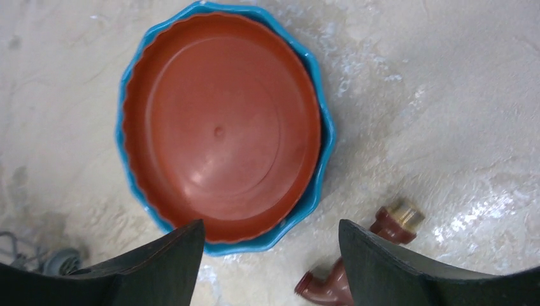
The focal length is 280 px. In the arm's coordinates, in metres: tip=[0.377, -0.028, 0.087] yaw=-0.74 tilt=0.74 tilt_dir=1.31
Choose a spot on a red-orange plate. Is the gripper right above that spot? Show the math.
Red-orange plate: pixel (221, 122)
Spot straight below the gripper: (298, 202)
Gap right in the image ≈ -0.070 m
Gap up in the image ≈ 0.056 m
Image right, in the arm's axes = (cos(yaw), sin(yaw)) = (cos(-0.74), sin(-0.74)) = (0.738, -0.674)
Image up, in the arm's axes = (-sin(yaw), cos(yaw)) = (0.674, 0.738)
Move = gap right × image right + gap up × image up = -0.070 × (0.738, -0.674) + 0.056 × (0.674, 0.738) = (-0.014, 0.089) m
Goal = tip + move = (0.377, -0.028) + (-0.014, 0.089) = (0.363, 0.061) m
Distance to move = √((-0.014)² + 0.089²) = 0.090 m
Lined up (within 0.02 m)? 0.090 ≥ 0.02, so no
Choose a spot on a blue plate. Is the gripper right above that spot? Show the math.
Blue plate: pixel (265, 241)
Spot straight below the gripper: (298, 202)
Gap right in the image ≈ -0.027 m
Gap up in the image ≈ -0.033 m
Image right, in the arm's axes = (cos(yaw), sin(yaw)) = (cos(-0.74), sin(-0.74)) = (0.738, -0.674)
Image up, in the arm's axes = (-sin(yaw), cos(yaw)) = (0.674, 0.738)
Move = gap right × image right + gap up × image up = -0.027 × (0.738, -0.674) + (-0.033) × (0.674, 0.738) = (-0.042, -0.006) m
Goal = tip + move = (0.377, -0.028) + (-0.042, -0.006) = (0.335, -0.034) m
Distance to move = √((-0.042)² + (-0.006)²) = 0.042 m
Lined up (within 0.02 m)? 0.042 ≥ 0.02, so no
